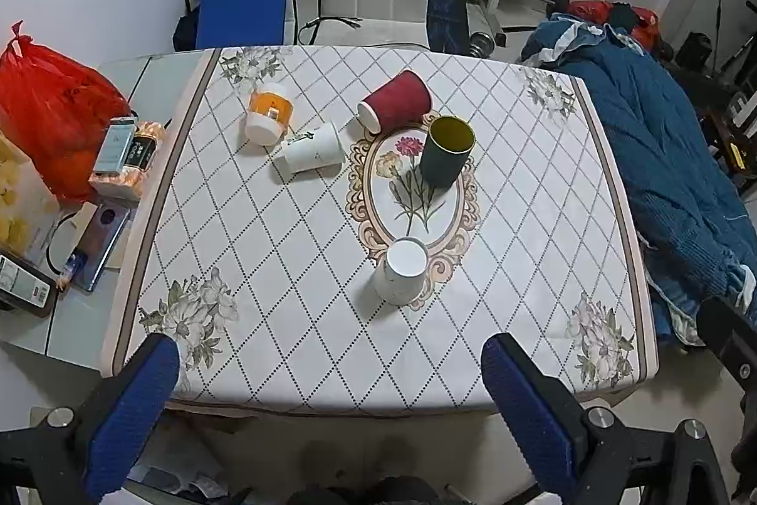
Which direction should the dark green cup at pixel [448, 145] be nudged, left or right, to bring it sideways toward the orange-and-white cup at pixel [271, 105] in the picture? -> Left
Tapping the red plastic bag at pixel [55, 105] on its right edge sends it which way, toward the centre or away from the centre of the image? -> Away from the centre
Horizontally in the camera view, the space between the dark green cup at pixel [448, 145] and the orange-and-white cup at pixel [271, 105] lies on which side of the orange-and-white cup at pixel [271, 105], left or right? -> Right
